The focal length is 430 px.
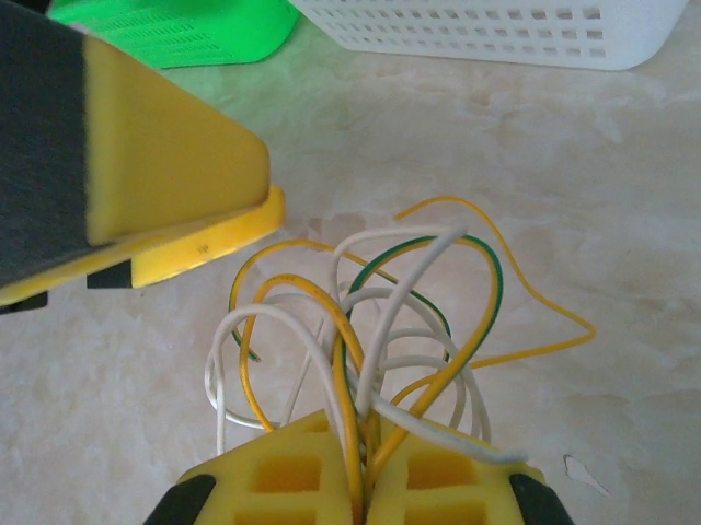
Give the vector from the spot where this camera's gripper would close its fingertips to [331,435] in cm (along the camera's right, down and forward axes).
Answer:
(-0.4, -0.6, -1.7)

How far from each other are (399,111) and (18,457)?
34.7 centimetres

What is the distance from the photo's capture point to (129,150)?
0.069m

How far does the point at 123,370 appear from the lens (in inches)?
11.12

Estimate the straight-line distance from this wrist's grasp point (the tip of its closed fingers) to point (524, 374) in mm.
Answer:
105

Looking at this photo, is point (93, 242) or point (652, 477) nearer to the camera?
point (93, 242)

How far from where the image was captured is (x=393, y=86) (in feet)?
0.891

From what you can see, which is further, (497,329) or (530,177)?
(530,177)

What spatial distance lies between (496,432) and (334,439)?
11.7 cm

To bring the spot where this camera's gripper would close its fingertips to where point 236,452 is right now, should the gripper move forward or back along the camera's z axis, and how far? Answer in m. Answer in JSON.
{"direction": "back", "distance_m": 0.023}

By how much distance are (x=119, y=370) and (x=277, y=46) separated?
27.0 centimetres

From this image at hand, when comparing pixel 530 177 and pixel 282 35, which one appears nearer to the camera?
pixel 530 177

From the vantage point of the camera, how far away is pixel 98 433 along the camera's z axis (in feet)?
0.883

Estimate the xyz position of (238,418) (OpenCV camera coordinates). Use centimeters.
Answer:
(-5.9, 7.9, 22.4)

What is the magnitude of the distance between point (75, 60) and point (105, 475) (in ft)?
0.872

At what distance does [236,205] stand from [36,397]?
32.7cm

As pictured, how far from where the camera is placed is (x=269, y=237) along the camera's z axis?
26.9cm

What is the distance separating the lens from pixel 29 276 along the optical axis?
0.061 metres

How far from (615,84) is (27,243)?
0.783 ft

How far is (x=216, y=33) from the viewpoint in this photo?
313 mm

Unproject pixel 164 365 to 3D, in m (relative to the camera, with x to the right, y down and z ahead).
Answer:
(-0.115, 0.061, 0.266)

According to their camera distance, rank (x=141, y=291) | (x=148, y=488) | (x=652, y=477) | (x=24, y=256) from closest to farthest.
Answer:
1. (x=24, y=256)
2. (x=652, y=477)
3. (x=148, y=488)
4. (x=141, y=291)

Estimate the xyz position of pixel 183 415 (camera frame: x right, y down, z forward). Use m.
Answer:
(-0.095, 0.084, 0.244)

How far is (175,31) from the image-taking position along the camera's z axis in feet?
1.059

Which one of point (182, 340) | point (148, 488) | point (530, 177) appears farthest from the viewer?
point (182, 340)

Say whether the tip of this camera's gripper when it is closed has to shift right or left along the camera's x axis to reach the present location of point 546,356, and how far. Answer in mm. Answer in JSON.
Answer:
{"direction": "right", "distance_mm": 77}

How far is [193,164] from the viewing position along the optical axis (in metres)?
0.078
